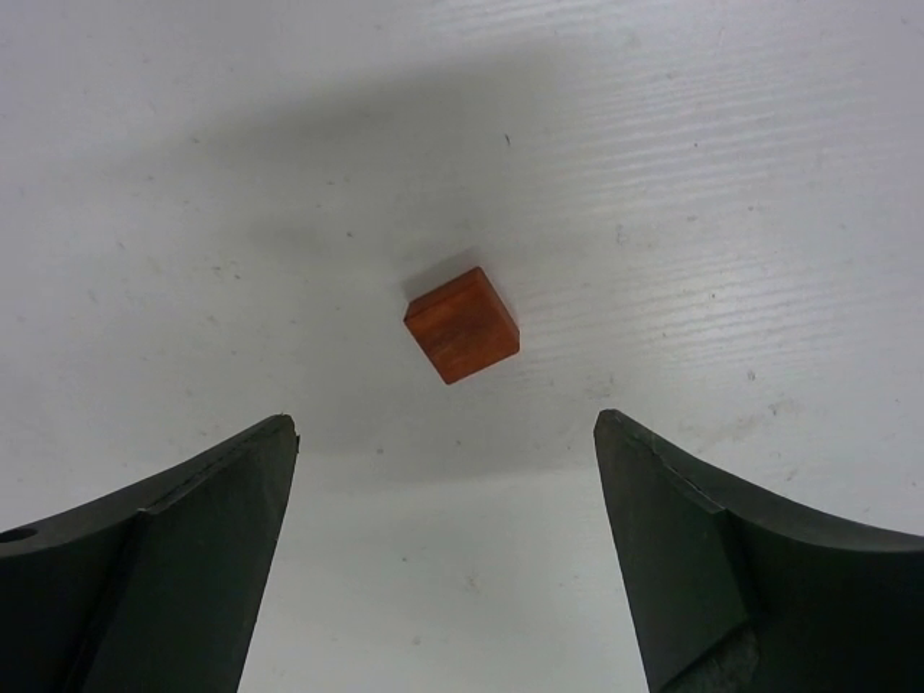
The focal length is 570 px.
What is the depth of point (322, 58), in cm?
16.6
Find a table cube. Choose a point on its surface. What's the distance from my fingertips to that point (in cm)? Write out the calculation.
Where the fingertips would meet: pixel (444, 424), depth: about 14.9 cm
Table cube: pixel (462, 325), depth: about 18.9 cm
Forward = object depth - fingertip depth = 18.9 - 14.9 = 4.0 cm
Right of the fingertips: about 0.4 cm
Down from the fingertips: about -2.8 cm
Distance = sqrt(forward^2 + right^2 + down^2) = sqrt(4.0^2 + 0.4^2 + (-2.8)^2) = 4.9 cm
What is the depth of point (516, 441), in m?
0.227
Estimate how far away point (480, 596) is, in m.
0.273
